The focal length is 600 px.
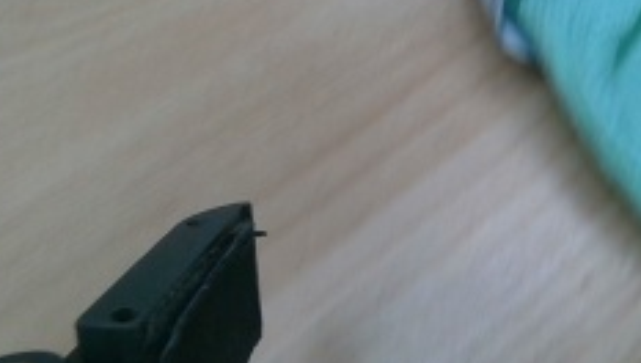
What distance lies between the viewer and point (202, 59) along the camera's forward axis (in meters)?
0.17

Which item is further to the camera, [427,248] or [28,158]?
[28,158]

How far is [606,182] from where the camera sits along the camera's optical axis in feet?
0.42

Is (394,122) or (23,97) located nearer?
(394,122)

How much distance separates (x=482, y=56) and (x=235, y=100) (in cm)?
6.6

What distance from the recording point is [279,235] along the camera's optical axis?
0.14 meters

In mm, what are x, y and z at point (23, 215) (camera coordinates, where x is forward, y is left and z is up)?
(159, 72, -9)

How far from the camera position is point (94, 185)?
158 millimetres

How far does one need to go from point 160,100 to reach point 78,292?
0.175 feet

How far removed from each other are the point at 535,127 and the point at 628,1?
0.142 feet

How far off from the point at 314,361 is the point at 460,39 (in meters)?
0.09

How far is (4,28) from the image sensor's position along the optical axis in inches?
7.55

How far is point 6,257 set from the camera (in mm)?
154

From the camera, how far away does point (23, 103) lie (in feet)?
0.58

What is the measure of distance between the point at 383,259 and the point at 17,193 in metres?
0.10

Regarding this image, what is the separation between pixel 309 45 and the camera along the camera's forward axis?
0.17 metres

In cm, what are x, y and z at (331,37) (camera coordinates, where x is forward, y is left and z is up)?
(16.6, -0.4, 3.9)

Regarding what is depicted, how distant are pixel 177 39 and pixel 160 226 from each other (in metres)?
0.06

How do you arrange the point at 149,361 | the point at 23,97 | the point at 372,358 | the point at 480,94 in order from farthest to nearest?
the point at 23,97 > the point at 480,94 > the point at 372,358 > the point at 149,361

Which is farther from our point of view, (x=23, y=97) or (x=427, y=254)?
(x=23, y=97)

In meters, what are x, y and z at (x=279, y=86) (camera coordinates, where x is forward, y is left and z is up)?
(0.161, 0.010, 0.025)

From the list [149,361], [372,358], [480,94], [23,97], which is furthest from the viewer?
[23,97]

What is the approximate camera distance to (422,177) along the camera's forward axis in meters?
0.14
